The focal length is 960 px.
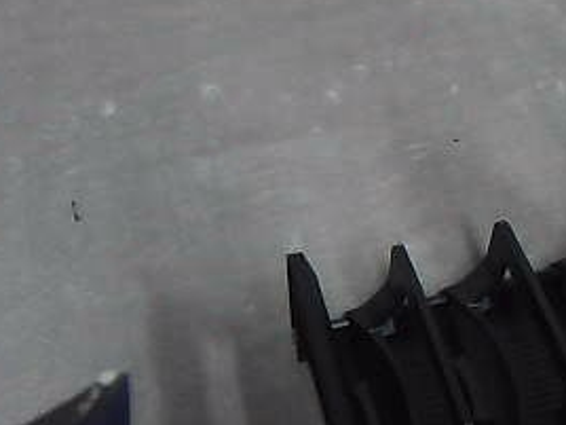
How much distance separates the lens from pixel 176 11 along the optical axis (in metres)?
0.713

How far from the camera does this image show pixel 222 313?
538 mm

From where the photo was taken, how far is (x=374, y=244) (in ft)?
1.848

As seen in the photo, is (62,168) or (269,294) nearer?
(269,294)

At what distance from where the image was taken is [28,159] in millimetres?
622

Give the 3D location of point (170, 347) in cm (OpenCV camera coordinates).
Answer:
(-6.0, 7.3, 52.6)

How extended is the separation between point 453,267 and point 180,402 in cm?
17.1

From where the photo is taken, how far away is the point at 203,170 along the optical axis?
60.9cm

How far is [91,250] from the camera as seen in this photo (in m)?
0.572

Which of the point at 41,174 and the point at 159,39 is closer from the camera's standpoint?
the point at 41,174

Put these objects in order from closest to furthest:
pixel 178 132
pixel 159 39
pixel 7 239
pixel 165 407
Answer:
pixel 165 407
pixel 7 239
pixel 178 132
pixel 159 39

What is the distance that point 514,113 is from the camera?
62.6 centimetres

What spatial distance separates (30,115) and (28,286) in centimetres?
13.9

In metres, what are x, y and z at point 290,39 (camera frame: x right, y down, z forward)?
(0.005, -0.124, 0.688)

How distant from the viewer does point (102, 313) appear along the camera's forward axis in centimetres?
54.3

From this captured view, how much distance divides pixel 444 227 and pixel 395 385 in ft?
0.423

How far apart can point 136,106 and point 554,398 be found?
33.7cm

